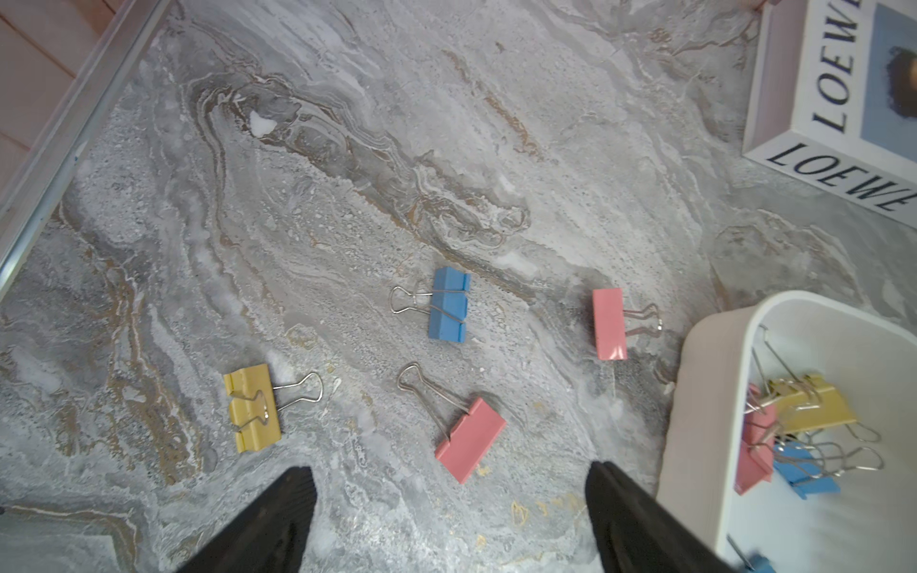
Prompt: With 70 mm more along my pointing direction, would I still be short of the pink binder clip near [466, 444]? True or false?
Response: true

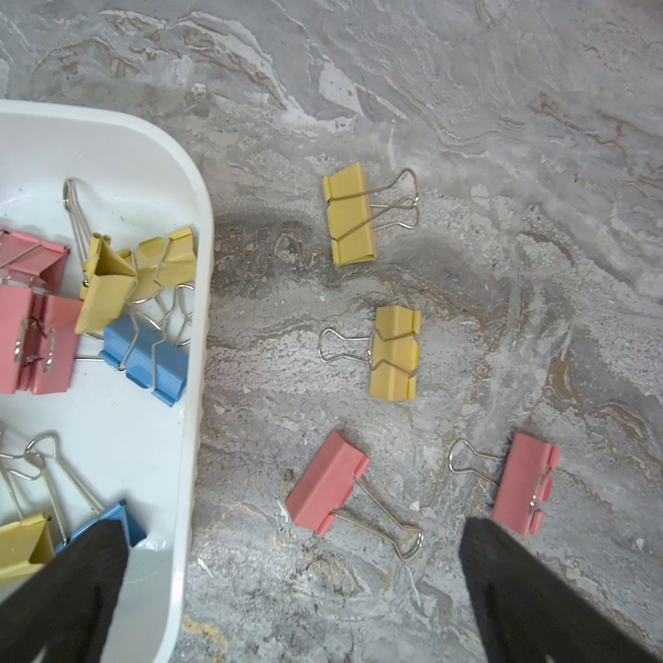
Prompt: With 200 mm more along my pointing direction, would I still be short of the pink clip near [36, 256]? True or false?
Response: false

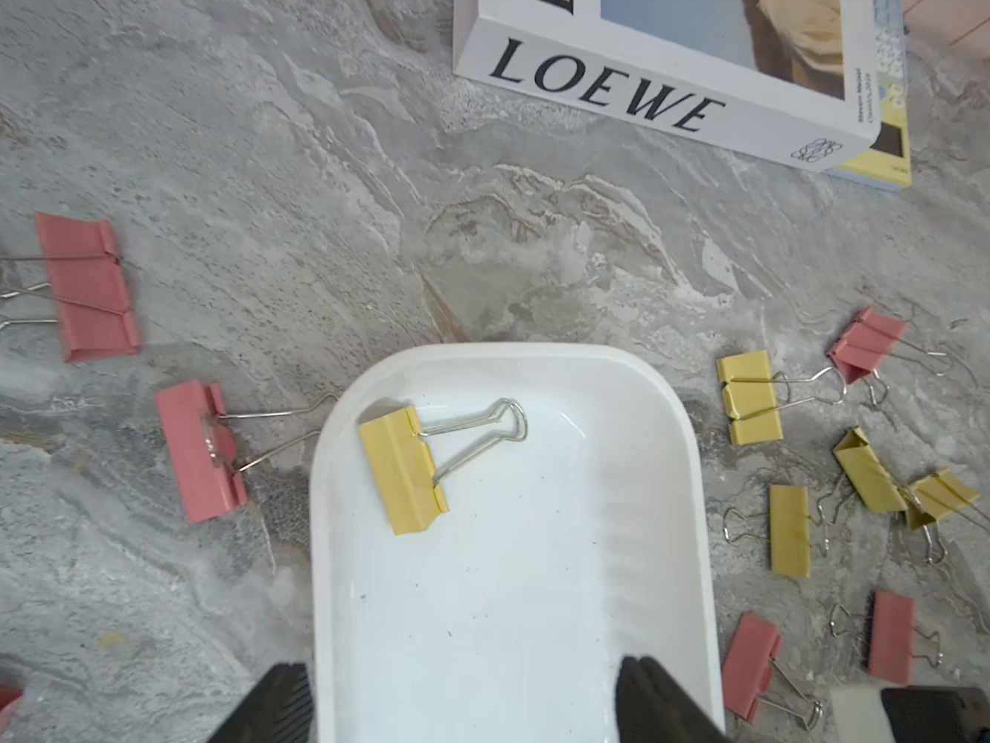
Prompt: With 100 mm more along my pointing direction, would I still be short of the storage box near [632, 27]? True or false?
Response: true

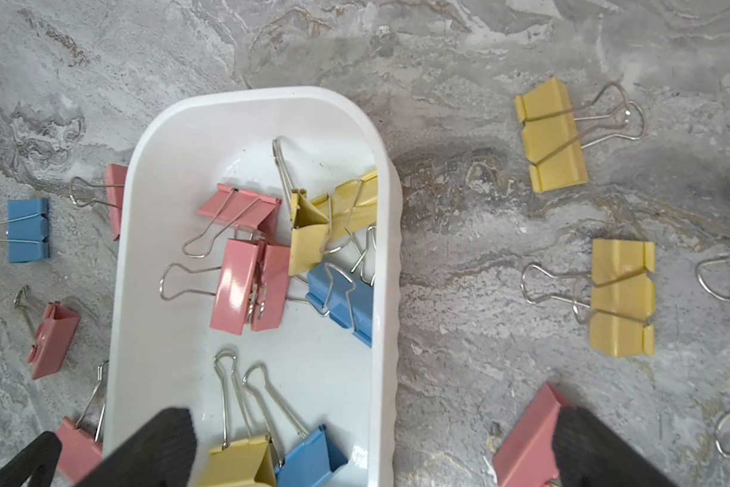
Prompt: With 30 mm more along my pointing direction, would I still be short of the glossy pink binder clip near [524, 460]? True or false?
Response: true

